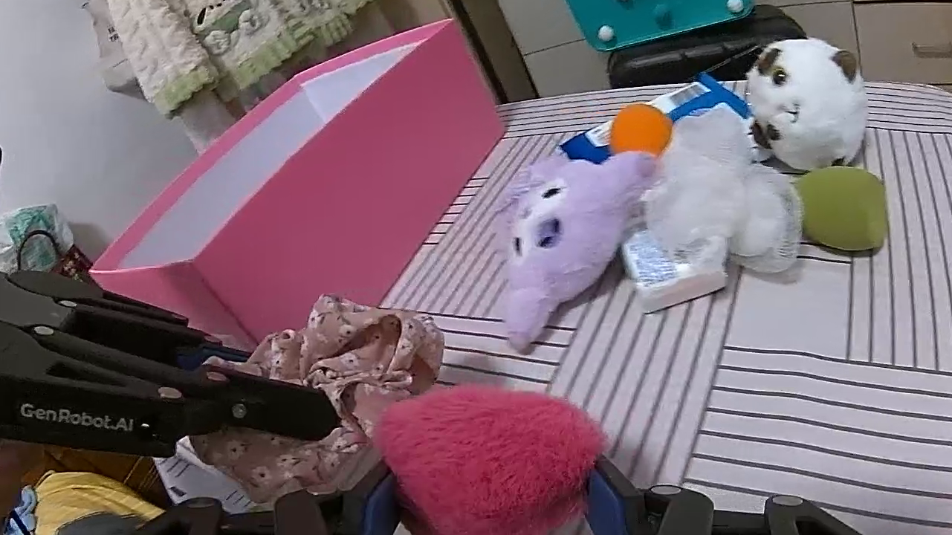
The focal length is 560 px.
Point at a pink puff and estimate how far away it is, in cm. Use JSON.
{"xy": [493, 467], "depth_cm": 13.5}
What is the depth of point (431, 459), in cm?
13.7
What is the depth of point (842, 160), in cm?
24.2
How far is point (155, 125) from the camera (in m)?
1.260
